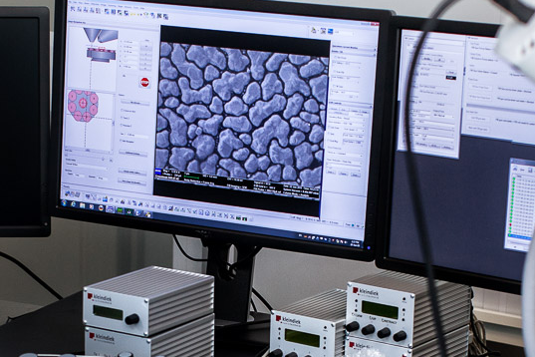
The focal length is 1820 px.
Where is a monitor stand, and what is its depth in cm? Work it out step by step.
Position in the image: (232, 283)
Endpoints: (224, 241), (241, 325)
Size in pixels = sqrt((241 - 224)**2 + (325 - 241)**2) = 86 px
Physical size ~ 12.9 cm
Depth = focal length * physical size / size in pixels = 1820 * 12.9 / 86 = 273.0 cm
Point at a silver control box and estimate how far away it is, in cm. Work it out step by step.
Position in the image: (402, 308)
Endpoints: (347, 310), (471, 307)
Size in pixels = sqrt((471 - 347)**2 + (310 - 307)**2) = 124 px
Physical size ~ 16.9 cm
Depth = focal length * physical size / size in pixels = 1820 * 16.9 / 124 = 248.0 cm
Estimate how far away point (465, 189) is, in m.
2.483
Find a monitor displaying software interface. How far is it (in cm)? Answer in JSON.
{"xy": [514, 175], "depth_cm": 244.4}
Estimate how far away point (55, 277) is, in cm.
347.4
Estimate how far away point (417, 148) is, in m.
2.504
